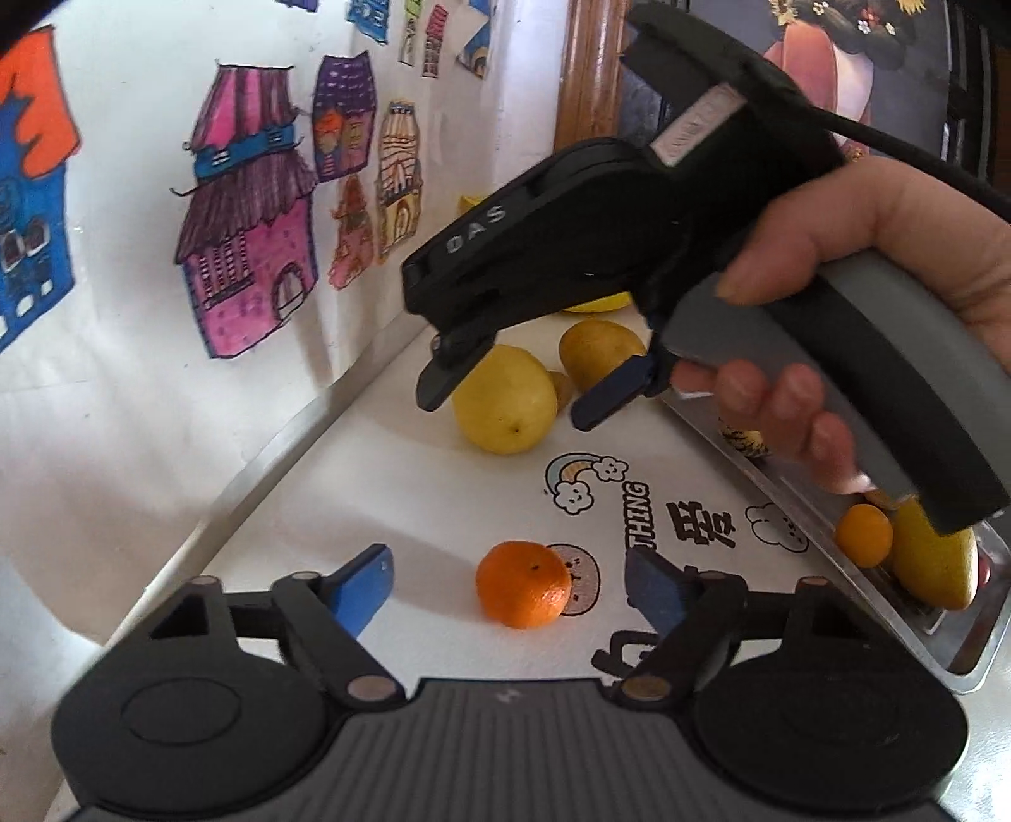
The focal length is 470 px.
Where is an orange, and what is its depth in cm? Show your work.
Location: (523, 583)
Edges: (476, 584), (571, 584)
Apparent size = 571 − 476 = 95 px
Physical size ≈ 3.3 cm
Depth = focal length × physical size ÷ apparent size = 470 × 3.3 ÷ 95 = 16.3 cm
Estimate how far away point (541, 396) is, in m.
0.23
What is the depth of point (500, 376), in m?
0.22
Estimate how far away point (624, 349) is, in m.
0.28
